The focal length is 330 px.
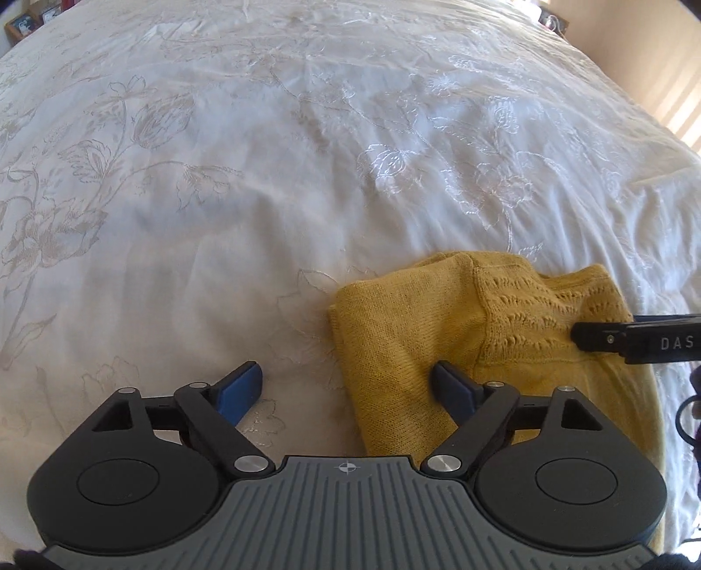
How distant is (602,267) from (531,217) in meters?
0.07

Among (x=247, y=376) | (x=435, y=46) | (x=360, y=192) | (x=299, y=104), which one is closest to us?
(x=247, y=376)

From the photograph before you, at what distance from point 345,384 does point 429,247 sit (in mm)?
96

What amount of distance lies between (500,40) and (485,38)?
60 mm

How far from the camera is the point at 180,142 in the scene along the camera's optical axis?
19.3 centimetres

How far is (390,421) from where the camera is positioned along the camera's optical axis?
0.12m

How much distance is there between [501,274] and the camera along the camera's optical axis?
170 mm

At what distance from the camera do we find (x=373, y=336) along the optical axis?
0.14 m

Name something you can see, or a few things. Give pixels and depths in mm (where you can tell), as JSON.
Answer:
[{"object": "sunlit wall", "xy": [666, 65]}, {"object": "small mustard-yellow knitted garment", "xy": [460, 333], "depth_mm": 149}, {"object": "white bedspread", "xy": [262, 175], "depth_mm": 194}]

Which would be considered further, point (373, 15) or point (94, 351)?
point (373, 15)

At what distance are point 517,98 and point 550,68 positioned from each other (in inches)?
14.24

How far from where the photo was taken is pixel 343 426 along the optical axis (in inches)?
5.29

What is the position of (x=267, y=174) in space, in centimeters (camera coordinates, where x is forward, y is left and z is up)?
(19.5, 5.2, 7.6)

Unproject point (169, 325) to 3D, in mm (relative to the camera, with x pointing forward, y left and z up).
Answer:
(141, 86, -15)

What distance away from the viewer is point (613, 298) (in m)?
0.17

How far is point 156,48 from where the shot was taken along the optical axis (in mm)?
260

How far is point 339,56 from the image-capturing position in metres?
0.28

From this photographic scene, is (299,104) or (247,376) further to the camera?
(299,104)
